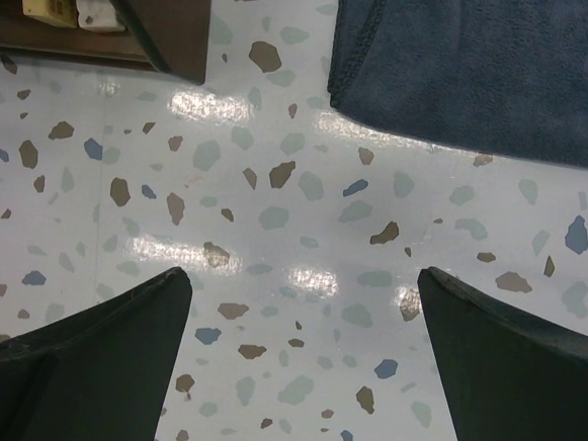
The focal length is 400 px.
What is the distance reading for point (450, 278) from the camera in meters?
0.126

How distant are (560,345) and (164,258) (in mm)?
241

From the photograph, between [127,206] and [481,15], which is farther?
[127,206]

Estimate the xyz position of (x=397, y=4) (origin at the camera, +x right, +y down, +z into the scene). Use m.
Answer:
(0.056, -0.117, 0.214)

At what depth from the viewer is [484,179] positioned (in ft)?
0.747

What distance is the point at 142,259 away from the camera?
0.897ft

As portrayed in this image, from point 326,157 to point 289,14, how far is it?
0.281 feet

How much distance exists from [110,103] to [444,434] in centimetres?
30.7

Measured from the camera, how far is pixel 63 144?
27.2cm

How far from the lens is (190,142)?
0.840ft

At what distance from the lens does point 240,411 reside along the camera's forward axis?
0.907 feet

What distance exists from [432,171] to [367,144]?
0.136ft

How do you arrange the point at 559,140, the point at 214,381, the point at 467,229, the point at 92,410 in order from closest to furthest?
the point at 92,410
the point at 559,140
the point at 467,229
the point at 214,381

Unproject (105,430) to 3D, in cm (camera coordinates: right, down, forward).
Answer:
(-4.2, 4.7, 8.9)

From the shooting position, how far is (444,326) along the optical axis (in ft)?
0.398

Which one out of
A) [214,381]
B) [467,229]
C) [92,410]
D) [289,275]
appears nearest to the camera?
[92,410]

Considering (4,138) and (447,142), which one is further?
(4,138)

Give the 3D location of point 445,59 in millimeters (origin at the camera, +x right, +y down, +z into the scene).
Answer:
(80, -85, 207)

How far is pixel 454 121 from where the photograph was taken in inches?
8.36

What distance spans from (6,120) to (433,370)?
0.331 metres

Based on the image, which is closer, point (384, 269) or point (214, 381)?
point (384, 269)

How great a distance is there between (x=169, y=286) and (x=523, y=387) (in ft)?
0.334

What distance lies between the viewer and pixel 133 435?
102 millimetres
